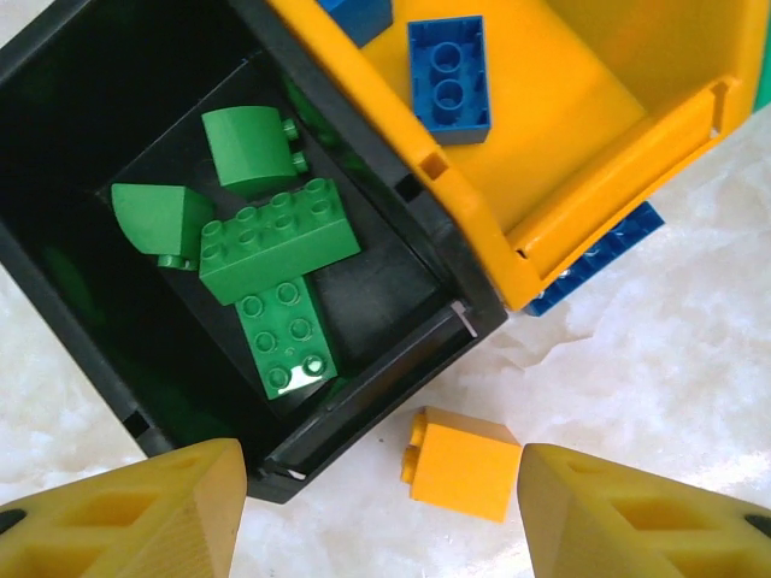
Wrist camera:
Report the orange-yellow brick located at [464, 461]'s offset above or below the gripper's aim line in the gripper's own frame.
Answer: down 0.070 m
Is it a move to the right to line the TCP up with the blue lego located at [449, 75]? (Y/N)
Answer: Y
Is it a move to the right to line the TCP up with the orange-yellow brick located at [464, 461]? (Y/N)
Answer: Y
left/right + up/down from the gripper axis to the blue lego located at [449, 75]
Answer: right 0.028 m, up 0.067 m
